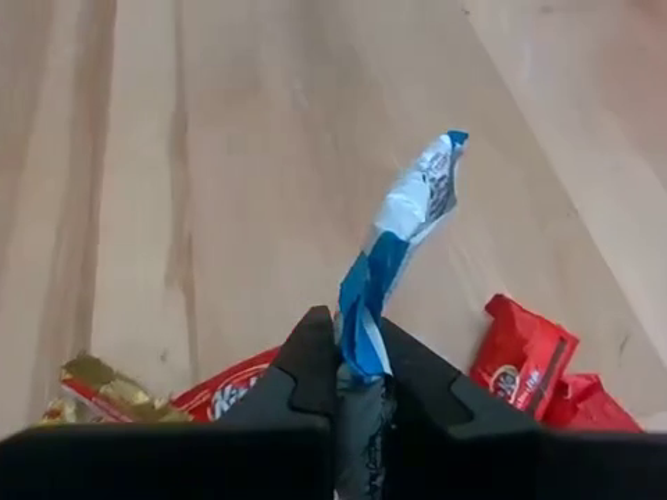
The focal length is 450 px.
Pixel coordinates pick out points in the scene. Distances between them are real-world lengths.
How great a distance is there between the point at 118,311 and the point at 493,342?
162mm

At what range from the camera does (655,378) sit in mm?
181

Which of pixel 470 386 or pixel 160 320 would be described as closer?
pixel 470 386

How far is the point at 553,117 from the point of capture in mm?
252

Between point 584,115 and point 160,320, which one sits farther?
point 584,115

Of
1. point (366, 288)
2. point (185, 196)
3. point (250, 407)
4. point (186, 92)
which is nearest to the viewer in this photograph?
point (250, 407)

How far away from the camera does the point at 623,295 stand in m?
0.199

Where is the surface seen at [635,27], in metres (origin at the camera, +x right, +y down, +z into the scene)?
(0.190, -0.140, 0.288)

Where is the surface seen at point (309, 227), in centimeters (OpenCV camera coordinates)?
(-1.2, -1.1, 22.0)

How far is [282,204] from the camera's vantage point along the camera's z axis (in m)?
0.228

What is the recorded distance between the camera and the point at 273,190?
0.232m

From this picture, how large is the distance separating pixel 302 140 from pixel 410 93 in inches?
2.81

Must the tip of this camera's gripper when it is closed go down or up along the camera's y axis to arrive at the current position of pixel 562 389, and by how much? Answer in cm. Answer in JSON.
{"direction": "down", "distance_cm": 3.3}

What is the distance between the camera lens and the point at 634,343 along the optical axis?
188 millimetres

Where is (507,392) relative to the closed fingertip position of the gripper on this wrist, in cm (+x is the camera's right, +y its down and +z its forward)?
(5.6, 3.2, 5.3)

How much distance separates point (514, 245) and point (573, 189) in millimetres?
47

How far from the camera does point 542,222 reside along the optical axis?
0.716ft

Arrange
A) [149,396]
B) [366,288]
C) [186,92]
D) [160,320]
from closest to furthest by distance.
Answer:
[366,288]
[149,396]
[160,320]
[186,92]

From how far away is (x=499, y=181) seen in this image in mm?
231

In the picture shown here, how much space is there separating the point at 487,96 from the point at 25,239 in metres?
0.261

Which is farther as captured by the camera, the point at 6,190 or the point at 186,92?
the point at 186,92

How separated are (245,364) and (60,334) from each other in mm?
91

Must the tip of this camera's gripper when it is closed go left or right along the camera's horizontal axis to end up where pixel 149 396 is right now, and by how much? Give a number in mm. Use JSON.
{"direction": "left", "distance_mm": 77}

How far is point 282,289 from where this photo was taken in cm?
20.4

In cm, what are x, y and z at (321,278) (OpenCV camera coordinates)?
(-0.6, 1.3, 20.6)

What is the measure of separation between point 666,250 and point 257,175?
0.198m

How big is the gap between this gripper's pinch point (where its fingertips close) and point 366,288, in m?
0.021
